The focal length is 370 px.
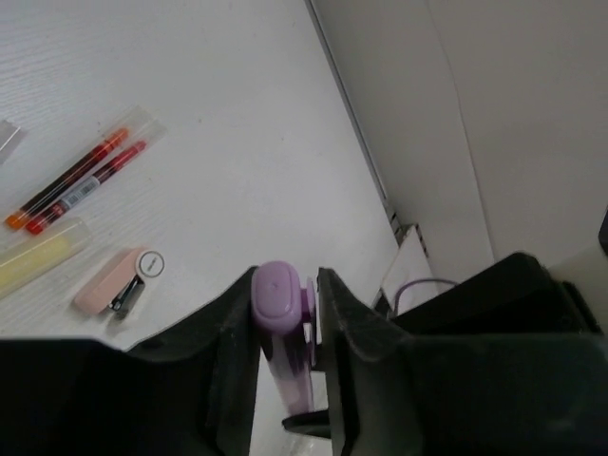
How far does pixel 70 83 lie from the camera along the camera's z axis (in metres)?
0.28

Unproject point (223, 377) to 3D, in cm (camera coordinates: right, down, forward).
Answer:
(-1.7, 2.9, 7.5)

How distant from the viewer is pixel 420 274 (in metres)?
0.80

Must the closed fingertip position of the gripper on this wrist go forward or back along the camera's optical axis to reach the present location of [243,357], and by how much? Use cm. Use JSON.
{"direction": "back", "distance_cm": 5.4}

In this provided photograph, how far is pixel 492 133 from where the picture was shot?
60.0cm

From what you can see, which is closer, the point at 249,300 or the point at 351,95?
the point at 249,300

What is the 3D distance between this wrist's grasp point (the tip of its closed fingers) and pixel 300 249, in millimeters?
339

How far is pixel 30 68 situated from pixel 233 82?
0.20 m

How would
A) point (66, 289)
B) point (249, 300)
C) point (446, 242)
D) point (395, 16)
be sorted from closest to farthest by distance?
1. point (249, 300)
2. point (66, 289)
3. point (395, 16)
4. point (446, 242)

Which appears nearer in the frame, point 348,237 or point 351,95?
point 348,237

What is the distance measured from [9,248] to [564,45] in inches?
25.72

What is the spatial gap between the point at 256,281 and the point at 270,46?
0.44 metres

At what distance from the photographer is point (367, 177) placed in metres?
0.65

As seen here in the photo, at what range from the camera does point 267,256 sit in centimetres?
43.8

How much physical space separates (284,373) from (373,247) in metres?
0.53

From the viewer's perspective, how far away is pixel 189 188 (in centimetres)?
35.9

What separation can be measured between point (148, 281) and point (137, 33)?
220 mm

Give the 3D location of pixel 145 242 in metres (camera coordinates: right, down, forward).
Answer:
(-0.139, 0.008, 0.320)

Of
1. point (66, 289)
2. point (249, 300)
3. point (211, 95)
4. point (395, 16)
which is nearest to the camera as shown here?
point (249, 300)

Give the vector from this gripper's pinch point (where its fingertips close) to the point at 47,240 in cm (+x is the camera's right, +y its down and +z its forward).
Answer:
(-17.1, -1.1, 10.2)

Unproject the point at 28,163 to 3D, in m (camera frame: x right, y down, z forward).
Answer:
(-0.193, -0.048, 0.256)

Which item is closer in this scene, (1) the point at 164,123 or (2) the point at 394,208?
(1) the point at 164,123

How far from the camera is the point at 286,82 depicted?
491mm

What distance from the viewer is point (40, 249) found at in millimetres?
247

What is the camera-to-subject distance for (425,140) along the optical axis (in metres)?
0.66

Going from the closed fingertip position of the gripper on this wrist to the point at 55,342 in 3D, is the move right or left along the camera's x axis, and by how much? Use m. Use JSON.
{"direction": "left", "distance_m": 0.018}

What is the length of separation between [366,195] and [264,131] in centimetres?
25.3
